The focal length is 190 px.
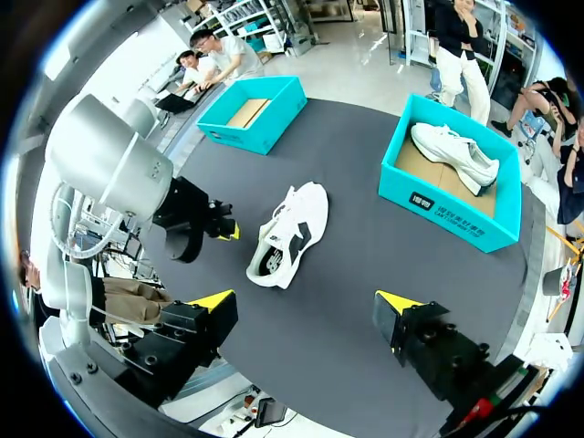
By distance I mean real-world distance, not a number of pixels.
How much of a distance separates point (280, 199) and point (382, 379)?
0.579 m

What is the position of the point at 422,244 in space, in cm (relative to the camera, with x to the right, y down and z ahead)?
(28.8, 4.8, 41.0)

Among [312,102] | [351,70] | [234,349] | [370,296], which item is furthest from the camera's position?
[351,70]

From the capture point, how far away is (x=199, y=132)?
852 millimetres

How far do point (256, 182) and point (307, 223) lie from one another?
0.253 m

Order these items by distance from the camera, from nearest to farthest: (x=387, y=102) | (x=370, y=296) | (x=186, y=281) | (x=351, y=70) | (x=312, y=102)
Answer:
(x=370, y=296), (x=186, y=281), (x=312, y=102), (x=387, y=102), (x=351, y=70)

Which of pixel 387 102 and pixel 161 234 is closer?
pixel 161 234

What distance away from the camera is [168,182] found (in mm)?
187

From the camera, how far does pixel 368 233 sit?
18.09 inches

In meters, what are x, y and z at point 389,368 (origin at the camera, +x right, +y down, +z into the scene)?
(0.204, 0.354, 0.341)

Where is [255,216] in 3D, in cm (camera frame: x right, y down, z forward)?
(-15.2, -2.4, 56.7)

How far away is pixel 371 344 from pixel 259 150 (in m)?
0.672

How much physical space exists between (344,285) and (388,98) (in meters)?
1.964

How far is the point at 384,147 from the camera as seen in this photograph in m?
0.514

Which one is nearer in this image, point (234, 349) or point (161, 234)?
point (234, 349)

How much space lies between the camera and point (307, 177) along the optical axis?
0.556 m

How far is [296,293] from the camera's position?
466mm

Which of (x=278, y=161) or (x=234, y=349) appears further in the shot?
(x=278, y=161)

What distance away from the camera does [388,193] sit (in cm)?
44.2

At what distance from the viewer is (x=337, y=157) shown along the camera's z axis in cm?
54.8

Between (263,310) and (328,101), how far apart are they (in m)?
0.763

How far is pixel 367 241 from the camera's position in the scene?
45.4 centimetres

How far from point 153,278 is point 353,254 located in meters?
2.278
